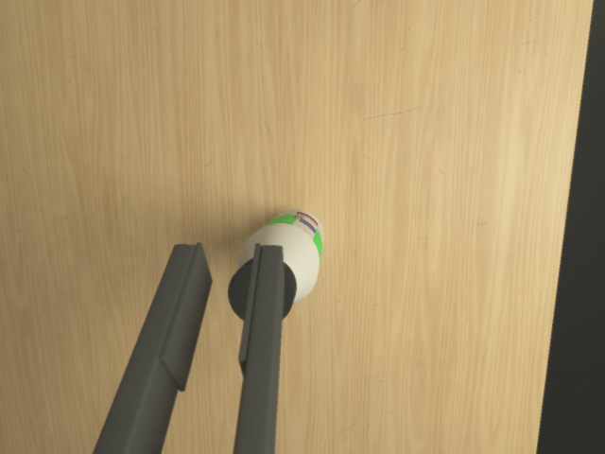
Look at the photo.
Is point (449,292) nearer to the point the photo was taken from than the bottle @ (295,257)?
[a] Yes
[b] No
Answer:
[b] No
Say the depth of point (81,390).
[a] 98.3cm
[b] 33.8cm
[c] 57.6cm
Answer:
[b] 33.8cm
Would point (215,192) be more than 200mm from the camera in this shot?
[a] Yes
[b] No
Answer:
[a] Yes
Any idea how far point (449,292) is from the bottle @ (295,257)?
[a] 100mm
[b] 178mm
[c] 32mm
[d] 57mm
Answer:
[b] 178mm
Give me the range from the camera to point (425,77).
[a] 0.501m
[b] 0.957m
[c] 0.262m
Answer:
[c] 0.262m
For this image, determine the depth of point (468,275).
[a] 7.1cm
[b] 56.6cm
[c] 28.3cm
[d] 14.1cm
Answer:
[c] 28.3cm
